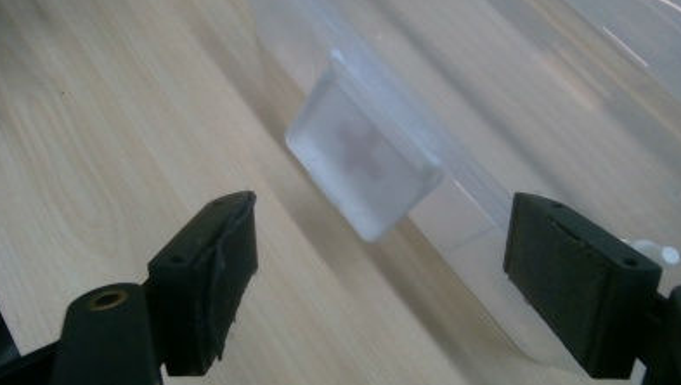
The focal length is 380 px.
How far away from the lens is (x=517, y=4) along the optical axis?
0.28m

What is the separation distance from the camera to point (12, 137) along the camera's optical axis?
23.6 centimetres

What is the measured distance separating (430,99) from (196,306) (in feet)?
0.71

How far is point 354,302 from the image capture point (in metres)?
0.21

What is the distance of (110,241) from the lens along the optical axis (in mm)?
218

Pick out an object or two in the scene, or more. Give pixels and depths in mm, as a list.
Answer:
- frosted latch [366,158]: 164 mm

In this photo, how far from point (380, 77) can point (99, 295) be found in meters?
0.11

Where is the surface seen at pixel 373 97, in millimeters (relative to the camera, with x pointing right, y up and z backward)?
(12, 35, -140)

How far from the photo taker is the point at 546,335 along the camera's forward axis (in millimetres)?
207

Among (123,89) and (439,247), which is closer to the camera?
(439,247)

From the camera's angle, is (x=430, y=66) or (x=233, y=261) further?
(x=430, y=66)

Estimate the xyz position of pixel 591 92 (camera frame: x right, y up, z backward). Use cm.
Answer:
(17.4, 6.9, -25.6)

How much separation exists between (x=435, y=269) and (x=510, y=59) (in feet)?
0.52

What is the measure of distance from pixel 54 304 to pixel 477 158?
0.26 m

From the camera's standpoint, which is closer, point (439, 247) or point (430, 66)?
point (439, 247)

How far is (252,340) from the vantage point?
20.3cm

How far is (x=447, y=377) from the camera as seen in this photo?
200mm

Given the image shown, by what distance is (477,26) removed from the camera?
269mm
